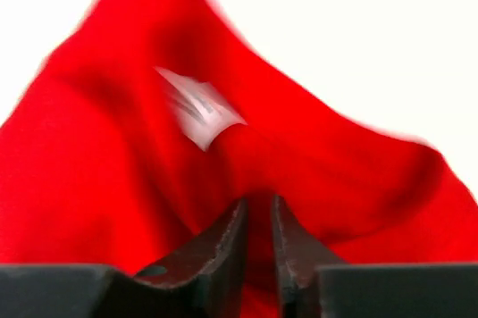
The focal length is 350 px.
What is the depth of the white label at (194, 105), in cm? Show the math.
Actual size ≈ 3.5 cm
Edges: (159, 68), (220, 132)
Size in the image = sqrt((220 - 159)^2 + (132 - 68)^2) = 88 px
Distance = focal length * actual size / size in the image = 350 * 3.5 / 88 = 13.9 cm
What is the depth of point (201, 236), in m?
0.099
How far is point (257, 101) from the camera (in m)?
0.143
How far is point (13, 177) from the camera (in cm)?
14.4
